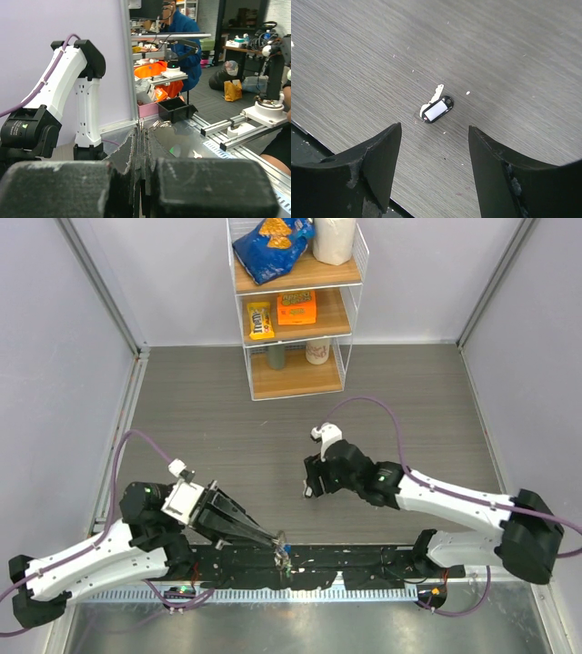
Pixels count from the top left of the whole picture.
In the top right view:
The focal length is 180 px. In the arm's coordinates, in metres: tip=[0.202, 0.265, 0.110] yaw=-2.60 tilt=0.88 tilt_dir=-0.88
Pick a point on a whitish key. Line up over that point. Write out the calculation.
Whitish key: at (436, 96)
Going straight down, the gripper lands at: (447, 121)
Gap right in the image: about -0.015 m
Gap up in the image: about 0.035 m
Image right, in the arm's axes = (cos(yaw), sin(yaw)) = (cos(-2.60), sin(-2.60)) = (-0.857, -0.516)
Image up, in the arm's axes = (-sin(yaw), cos(yaw)) = (0.516, -0.857)
Move = gap right * image right + gap up * image up = -0.015 * (-0.857, -0.516) + 0.035 * (0.516, -0.857) = (0.031, -0.022) m
Goal = tip + move = (0.202, 0.265) + (0.031, -0.022) = (0.233, 0.243) m
Length of the move = sqrt(0.031^2 + (-0.022)^2) = 0.038 m
Already lined up (within 0.02 m)? 0.038 >= 0.02, so no
